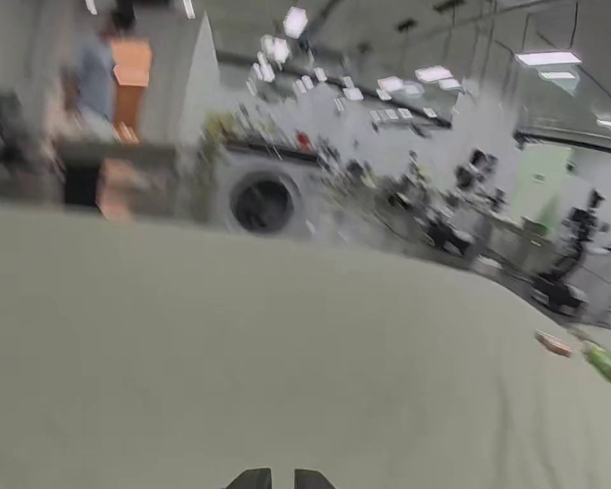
I'd like to know how much farther the spot at (258, 8) is than the spot at (4, 411) from where the camera is. (Unit: centimetres)
approx. 696 centimeters
Is it the case that the spot at (571, 101) is closer to the camera than the spot at (432, 467)? True or false?
false
Now determine: the spot at (587, 215) or the spot at (559, 79), which is farther from the camera?
the spot at (559, 79)
Could you estimate how far the spot at (495, 391) is from the camera (centimetres)?
approx. 49 centimeters
What is the Euclidean distance between the spot at (571, 101) and the spot at (258, 8) (centimetres)?
approx. 832 centimeters
